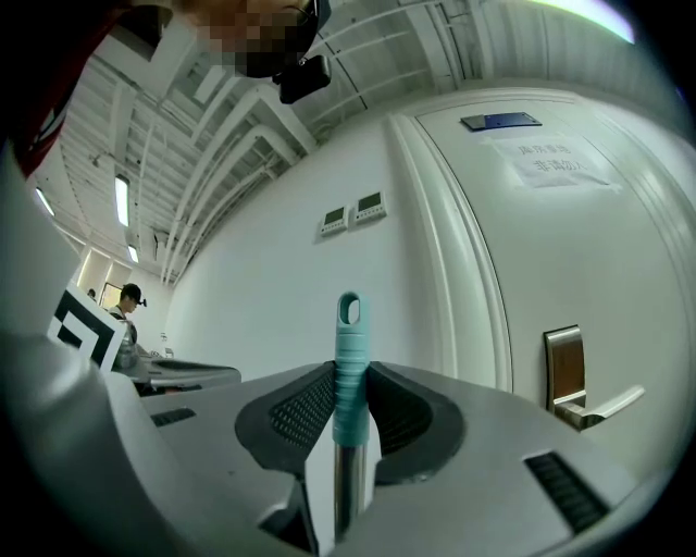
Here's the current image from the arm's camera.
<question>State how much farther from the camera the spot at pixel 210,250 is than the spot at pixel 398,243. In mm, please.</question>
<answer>1096mm</answer>
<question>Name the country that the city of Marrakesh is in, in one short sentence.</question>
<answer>Marrakesh is in Morocco.</answer>
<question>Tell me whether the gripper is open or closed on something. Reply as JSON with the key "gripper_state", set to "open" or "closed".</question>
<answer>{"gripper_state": "closed"}</answer>
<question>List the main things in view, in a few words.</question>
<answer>Gripper, teal handle, door, door lever, wall panels, ceiling pipes, people</answer>
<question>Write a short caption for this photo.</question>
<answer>Gripper holding a teal-handled tool near a door</answer>
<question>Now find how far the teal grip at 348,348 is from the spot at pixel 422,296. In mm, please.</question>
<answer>219mm</answer>
